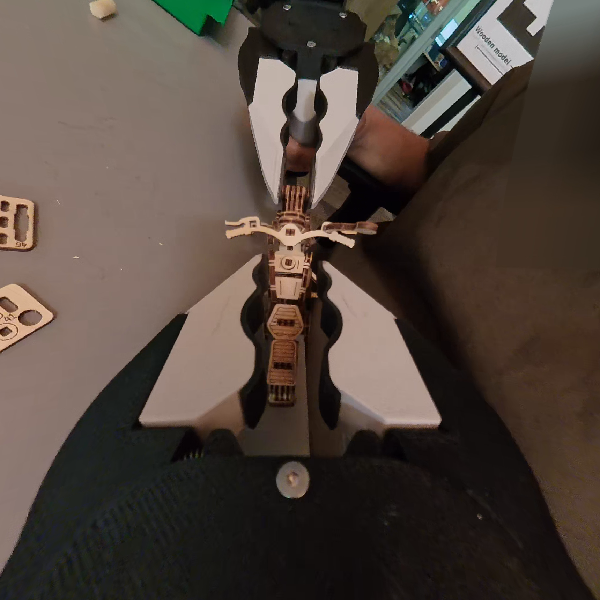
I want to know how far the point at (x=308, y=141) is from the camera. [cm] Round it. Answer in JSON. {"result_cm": 22}
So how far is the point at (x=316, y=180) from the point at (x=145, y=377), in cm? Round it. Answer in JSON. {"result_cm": 13}
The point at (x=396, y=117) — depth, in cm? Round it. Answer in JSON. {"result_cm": 387}
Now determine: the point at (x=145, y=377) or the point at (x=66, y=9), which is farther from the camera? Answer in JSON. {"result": "point at (x=66, y=9)"}
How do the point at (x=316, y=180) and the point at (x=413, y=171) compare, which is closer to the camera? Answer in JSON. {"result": "point at (x=316, y=180)"}
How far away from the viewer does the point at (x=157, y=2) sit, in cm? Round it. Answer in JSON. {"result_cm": 28}
